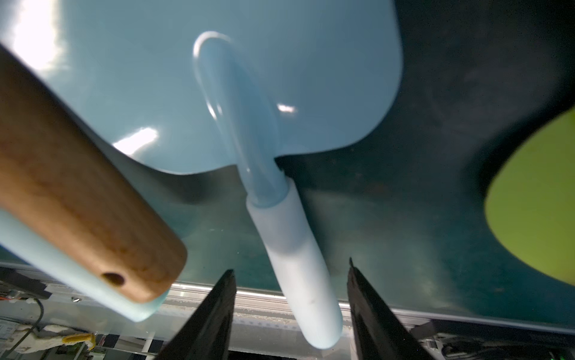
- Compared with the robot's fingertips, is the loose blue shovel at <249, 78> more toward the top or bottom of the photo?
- Top
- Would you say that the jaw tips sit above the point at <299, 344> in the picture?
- Yep
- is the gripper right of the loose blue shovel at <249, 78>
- Yep
